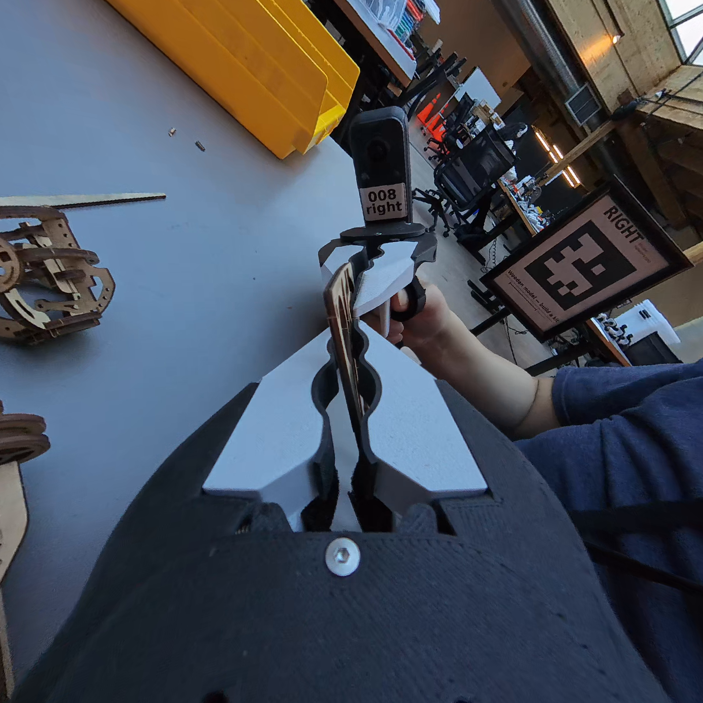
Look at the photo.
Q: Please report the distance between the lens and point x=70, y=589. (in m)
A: 0.110 metres
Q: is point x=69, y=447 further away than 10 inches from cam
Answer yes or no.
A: no
